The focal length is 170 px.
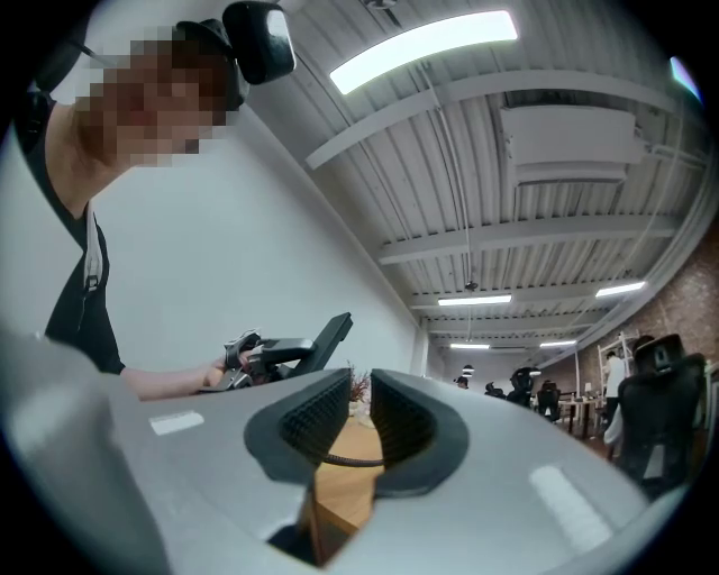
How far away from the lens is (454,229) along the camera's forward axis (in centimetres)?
223.3

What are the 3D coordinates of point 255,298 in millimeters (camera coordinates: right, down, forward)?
(-886, 106, 1296)

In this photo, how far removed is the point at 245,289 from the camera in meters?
1.229

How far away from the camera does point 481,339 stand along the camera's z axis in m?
4.996

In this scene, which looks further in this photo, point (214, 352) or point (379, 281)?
point (379, 281)

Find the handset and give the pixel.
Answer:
[331, 334]

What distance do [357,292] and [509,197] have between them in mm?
2385

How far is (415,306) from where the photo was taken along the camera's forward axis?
400.7 centimetres

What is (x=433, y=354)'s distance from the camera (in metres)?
4.963

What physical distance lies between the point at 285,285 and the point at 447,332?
188.30 inches

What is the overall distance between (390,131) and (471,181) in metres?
1.050

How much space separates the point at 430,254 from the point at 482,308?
111.03 inches

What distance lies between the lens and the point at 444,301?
279.7 cm

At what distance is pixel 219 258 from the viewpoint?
1.065 metres

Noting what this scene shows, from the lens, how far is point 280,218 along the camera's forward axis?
150.7 cm

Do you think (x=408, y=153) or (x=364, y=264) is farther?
(x=364, y=264)

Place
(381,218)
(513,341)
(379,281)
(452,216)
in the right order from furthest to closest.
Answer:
1. (513,341)
2. (379,281)
3. (381,218)
4. (452,216)

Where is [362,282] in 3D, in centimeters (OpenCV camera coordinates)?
(2.4, -4.9, 260.3)
